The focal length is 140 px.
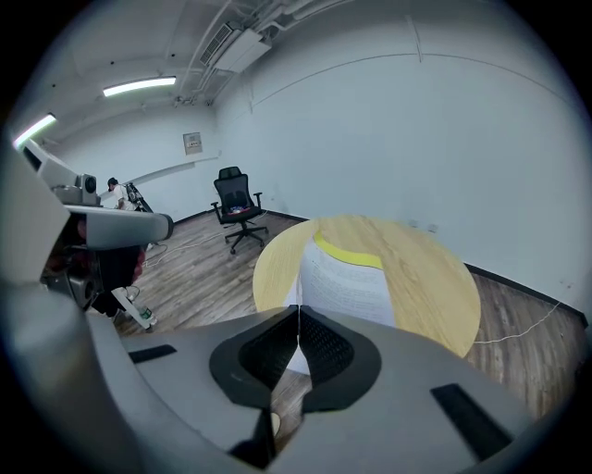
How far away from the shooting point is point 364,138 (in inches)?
49.46

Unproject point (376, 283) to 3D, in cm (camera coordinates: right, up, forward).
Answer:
(15.2, -8.6, 24.6)

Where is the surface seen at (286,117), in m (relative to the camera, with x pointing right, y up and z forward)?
(-0.178, 1.838, 1.708)

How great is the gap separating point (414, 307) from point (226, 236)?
231.0 centimetres

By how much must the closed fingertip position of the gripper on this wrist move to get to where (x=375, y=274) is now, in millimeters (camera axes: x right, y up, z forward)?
(168, -20, 161)

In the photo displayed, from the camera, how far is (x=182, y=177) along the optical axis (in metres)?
2.866

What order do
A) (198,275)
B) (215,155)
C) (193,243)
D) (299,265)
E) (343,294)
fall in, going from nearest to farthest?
(343,294) < (299,265) < (198,275) < (193,243) < (215,155)

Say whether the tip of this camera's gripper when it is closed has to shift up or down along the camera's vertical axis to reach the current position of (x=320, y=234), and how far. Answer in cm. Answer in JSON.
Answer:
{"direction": "up", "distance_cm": 6.9}

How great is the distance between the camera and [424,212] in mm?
1179

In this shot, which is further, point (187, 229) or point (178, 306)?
point (187, 229)

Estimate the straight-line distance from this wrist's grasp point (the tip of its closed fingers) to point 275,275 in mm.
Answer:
216

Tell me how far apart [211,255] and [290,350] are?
6.946 ft

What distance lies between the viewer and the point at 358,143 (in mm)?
1324

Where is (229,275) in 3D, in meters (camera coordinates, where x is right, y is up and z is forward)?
(-0.753, -0.397, 1.433)

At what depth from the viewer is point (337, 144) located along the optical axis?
148.3 centimetres

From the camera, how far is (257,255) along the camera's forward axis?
174.3 centimetres

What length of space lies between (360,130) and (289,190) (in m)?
1.398

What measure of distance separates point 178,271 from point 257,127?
2.703m

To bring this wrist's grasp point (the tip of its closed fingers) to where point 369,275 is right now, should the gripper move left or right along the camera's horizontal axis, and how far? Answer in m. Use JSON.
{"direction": "right", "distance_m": 0.155}

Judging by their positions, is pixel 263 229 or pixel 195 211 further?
pixel 195 211

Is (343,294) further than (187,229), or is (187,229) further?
(187,229)

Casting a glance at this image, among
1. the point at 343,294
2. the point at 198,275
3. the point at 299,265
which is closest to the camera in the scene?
the point at 343,294

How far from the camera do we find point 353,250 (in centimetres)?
37.0

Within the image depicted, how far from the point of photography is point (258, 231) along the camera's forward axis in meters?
2.269

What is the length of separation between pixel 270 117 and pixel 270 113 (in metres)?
0.064

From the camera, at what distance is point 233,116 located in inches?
93.75
